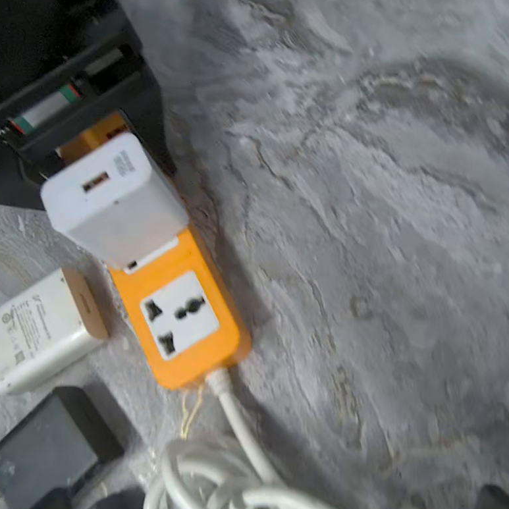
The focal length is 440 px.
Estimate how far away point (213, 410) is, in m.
0.246
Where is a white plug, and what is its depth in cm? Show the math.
Location: (113, 203)
Edge pixels: (79, 159), (148, 256)
Size in pixels = sqrt((148 - 79)**2 + (256 - 159)**2) = 119 px
Actual size ~ 5.6 cm
Distance = focal length * actual size / size in pixels = 440 * 5.6 / 119 = 20.7 cm
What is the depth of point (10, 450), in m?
0.229
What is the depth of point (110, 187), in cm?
19.3
